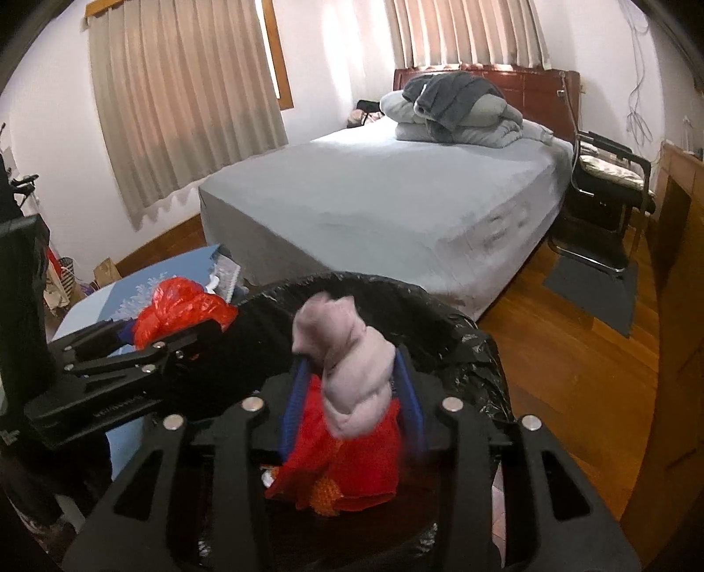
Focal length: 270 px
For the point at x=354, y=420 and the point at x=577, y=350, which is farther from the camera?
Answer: The point at x=577, y=350.
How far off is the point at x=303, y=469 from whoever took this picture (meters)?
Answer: About 0.232 m.
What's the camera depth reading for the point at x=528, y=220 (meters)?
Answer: About 0.792 m.
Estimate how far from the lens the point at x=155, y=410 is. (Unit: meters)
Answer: About 0.086 m.
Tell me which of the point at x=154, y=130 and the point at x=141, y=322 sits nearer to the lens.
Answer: The point at x=141, y=322.
